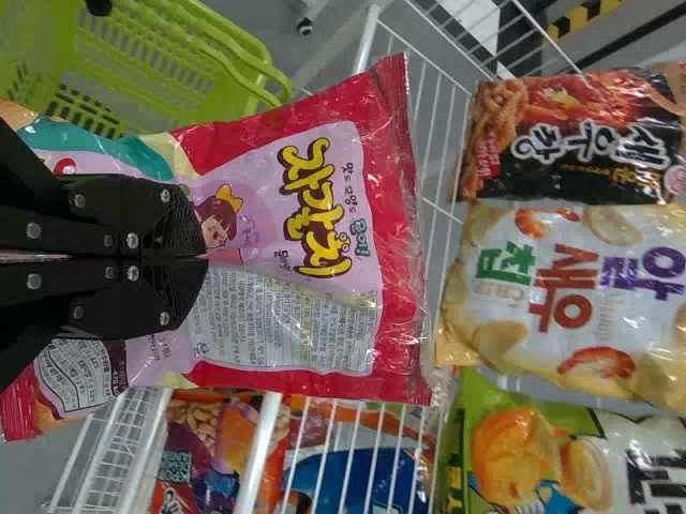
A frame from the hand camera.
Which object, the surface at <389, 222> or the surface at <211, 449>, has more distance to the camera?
surface at <211, 449>
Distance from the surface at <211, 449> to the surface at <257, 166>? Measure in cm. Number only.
35.2
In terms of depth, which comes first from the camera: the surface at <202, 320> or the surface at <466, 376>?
surface at <202, 320>
